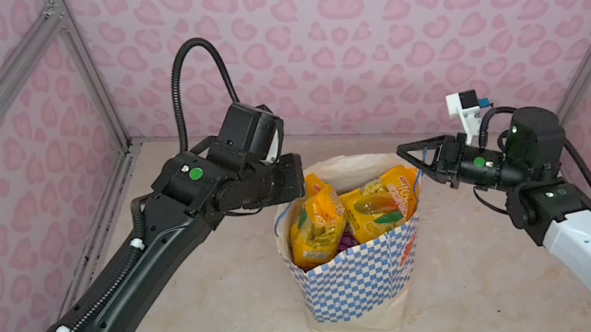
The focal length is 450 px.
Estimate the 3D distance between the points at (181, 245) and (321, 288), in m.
0.318
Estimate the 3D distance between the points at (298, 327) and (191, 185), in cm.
51.1
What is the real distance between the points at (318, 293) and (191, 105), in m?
0.667
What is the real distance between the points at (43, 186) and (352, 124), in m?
0.758
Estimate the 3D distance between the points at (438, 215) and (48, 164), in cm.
87.2
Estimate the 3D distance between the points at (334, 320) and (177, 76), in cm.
50.1
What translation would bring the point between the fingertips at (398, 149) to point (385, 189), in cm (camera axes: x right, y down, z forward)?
0.1, 6.7, 14.1
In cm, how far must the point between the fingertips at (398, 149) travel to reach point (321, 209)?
16.0
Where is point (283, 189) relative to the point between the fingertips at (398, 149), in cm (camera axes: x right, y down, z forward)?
-17.9, 6.1, -7.9
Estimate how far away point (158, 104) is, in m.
1.171
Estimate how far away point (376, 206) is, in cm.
84.2
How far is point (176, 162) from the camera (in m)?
0.496
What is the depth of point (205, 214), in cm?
47.8
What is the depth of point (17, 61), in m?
0.809
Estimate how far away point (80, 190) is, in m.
1.059
